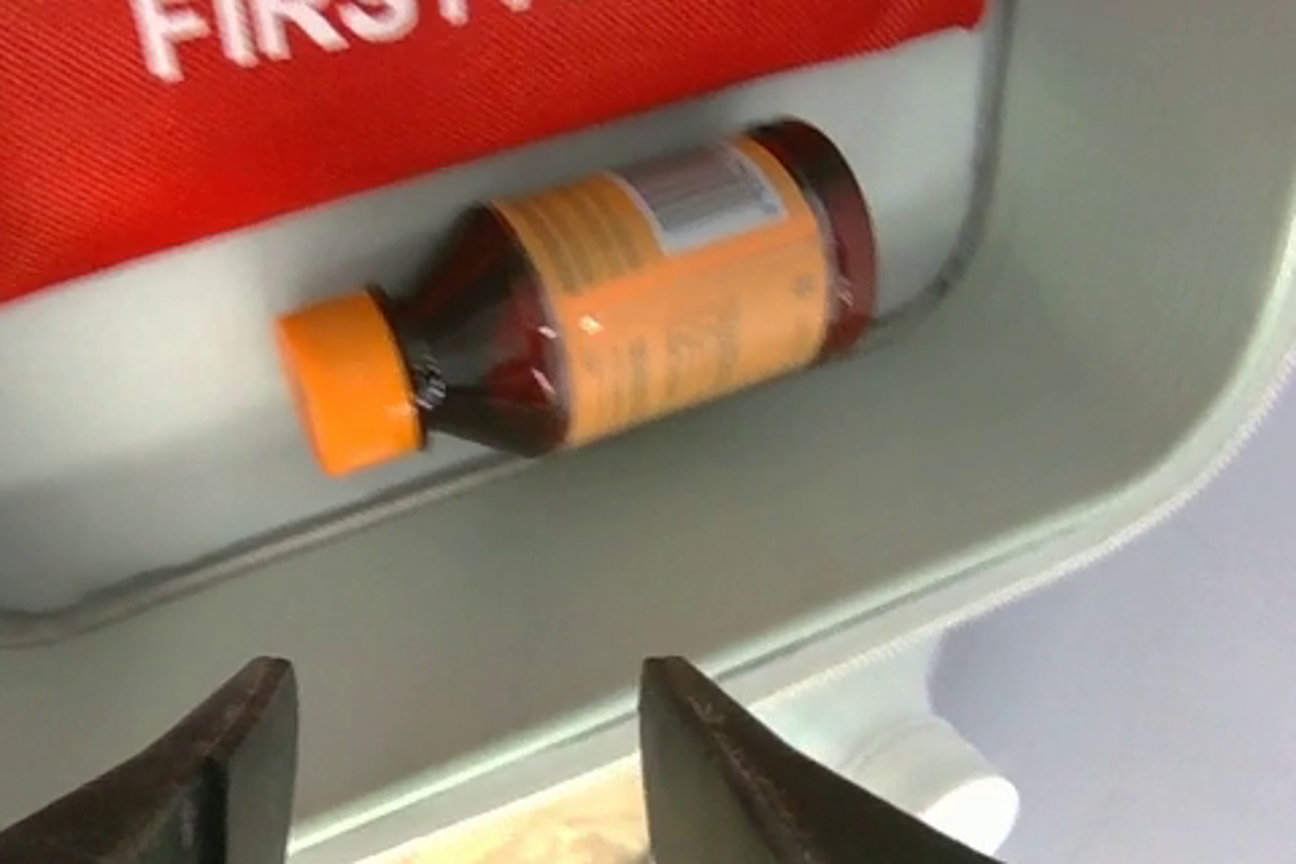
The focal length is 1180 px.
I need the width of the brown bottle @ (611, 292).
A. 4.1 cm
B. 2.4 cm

A.

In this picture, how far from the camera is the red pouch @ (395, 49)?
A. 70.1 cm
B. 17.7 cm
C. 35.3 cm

B.

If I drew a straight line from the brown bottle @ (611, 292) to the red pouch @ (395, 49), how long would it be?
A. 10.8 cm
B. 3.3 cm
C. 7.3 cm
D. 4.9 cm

D.

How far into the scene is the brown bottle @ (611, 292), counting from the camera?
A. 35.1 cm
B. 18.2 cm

B.

